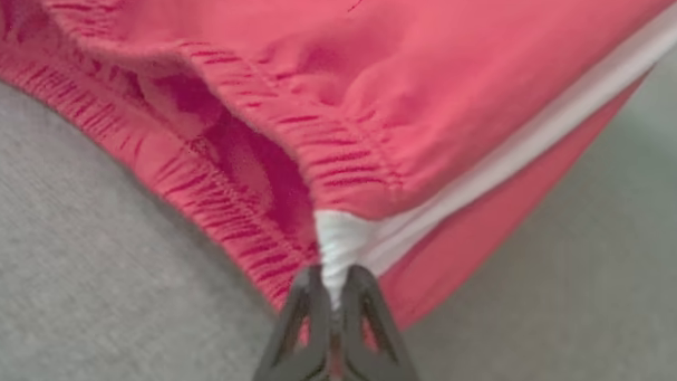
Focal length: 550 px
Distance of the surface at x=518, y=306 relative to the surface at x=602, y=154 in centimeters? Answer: Roughly 14.6 cm in a straight line.
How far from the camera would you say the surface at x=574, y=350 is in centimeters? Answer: I'd say 18.0 cm.
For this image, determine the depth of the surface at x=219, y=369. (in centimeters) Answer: The camera is 12.5 cm from the surface at x=219, y=369.
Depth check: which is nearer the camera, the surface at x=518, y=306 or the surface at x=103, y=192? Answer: The nearer one is the surface at x=103, y=192.
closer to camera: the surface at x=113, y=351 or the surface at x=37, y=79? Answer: It looks like the surface at x=113, y=351 is nearer.
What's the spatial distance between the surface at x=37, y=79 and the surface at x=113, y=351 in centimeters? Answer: Estimated: 10.0 cm.
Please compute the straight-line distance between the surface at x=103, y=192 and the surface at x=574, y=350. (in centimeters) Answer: About 15.8 cm apart.
